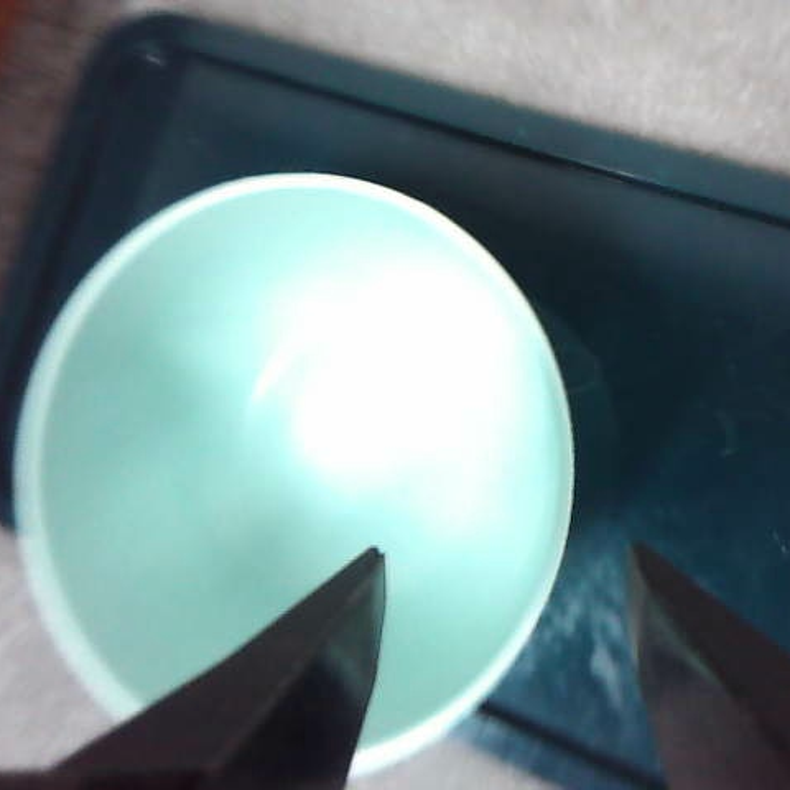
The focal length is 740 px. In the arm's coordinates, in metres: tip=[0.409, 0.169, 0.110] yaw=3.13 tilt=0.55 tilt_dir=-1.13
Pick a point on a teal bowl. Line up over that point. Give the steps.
Teal bowl: at (297, 377)
Spot straight below the gripper: (530, 560)
Offset right in the image ≈ -0.075 m
Offset up in the image ≈ 0.043 m
Image right, in the arm's axes = (cos(yaw), sin(yaw)) = (cos(3.13), sin(3.13)) = (-1.000, 0.012)
Image up, in the arm's axes = (-sin(yaw), cos(yaw)) = (-0.012, -1.000)
Move = offset right · image right + offset up · image up = -0.075 · (-1.000, 0.012) + 0.043 · (-0.012, -1.000) = (0.074, -0.044) m
Target = tip + move = (0.409, 0.169) + (0.074, -0.044) = (0.483, 0.125) m
Length of the move = √(0.074² + (-0.044)²) = 0.086 m
Lined up already (within 0.02 m)? 0.086 ≥ 0.02, so no
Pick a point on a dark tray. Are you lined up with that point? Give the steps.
Dark tray: at (779, 346)
Spot straight below the gripper: (530, 560)
Offset right in the image ≈ 0.051 m
Offset up in the image ≈ 0.051 m
Image right, in the arm's axes = (cos(yaw), sin(yaw)) = (cos(3.13), sin(3.13)) = (-1.000, 0.012)
Image up, in the arm's axes = (-sin(yaw), cos(yaw)) = (-0.012, -1.000)
Move = offset right · image right + offset up · image up = 0.051 · (-1.000, 0.012) + 0.051 · (-0.012, -1.000) = (-0.052, -0.050) m
Target = tip + move = (0.409, 0.169) + (-0.052, -0.050) = (0.357, 0.119) m
Length of the move = √((-0.052)² + (-0.050)²) = 0.072 m
Lined up (within 0.02 m)? 0.072 ≥ 0.02, so no
